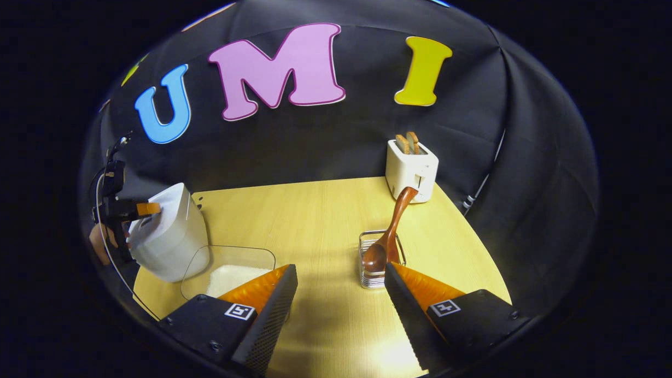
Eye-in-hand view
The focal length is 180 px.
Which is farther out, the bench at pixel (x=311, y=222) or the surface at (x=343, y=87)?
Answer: The bench at pixel (x=311, y=222).
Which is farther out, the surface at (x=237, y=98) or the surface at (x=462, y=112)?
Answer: The surface at (x=462, y=112).
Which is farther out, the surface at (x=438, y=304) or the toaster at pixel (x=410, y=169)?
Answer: The toaster at pixel (x=410, y=169).
